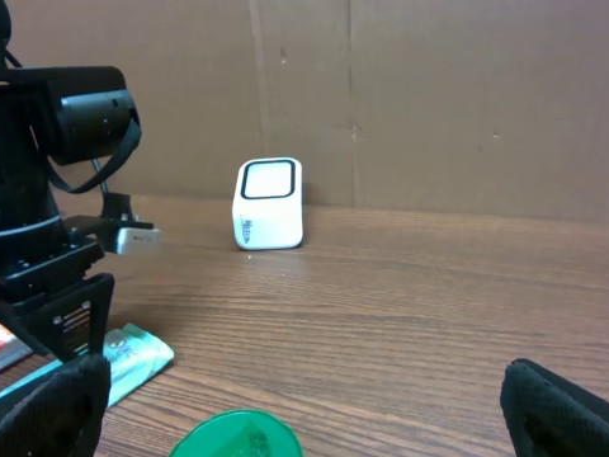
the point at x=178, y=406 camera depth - 32.0cm
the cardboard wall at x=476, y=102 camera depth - 53.1cm
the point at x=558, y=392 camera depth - 7.5cm
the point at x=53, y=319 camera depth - 27.7cm
